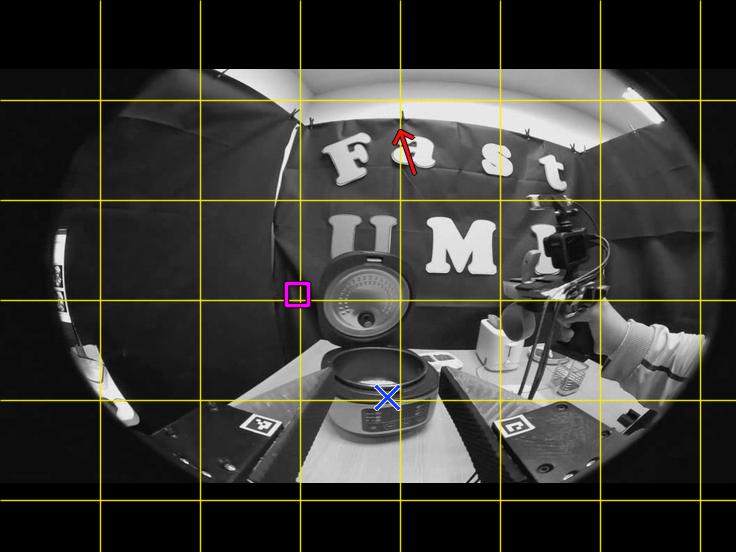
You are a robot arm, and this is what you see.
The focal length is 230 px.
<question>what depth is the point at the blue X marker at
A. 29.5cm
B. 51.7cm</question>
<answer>A. 29.5cm</answer>
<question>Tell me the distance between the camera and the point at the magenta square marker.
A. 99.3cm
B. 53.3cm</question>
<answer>A. 99.3cm</answer>
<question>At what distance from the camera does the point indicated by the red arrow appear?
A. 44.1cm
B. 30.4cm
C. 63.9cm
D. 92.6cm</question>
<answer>D. 92.6cm</answer>
